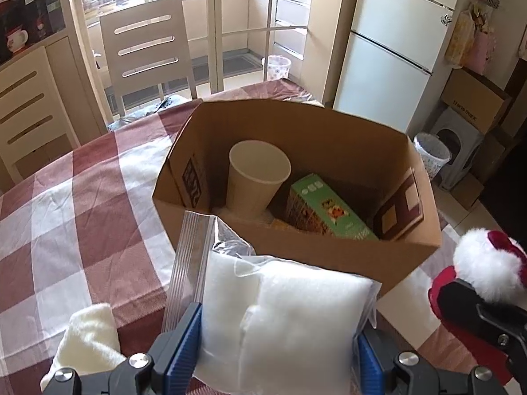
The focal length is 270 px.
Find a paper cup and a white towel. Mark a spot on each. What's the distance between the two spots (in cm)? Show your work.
Paper cup: at (260, 166), depth ~ 31.6 cm
White towel: at (90, 348), depth ~ 22.1 cm
Offset across the image ~ 26.6 cm
Depth offset = 31.6 - 22.1 = 9.5 cm
Distance = sqrt(offset across the image**2 + depth offset**2) = sqrt(26.6**2 + 9.5**2) = 28.2 cm
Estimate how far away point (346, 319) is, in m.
0.09
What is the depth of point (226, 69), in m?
2.16
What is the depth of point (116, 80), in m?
0.87
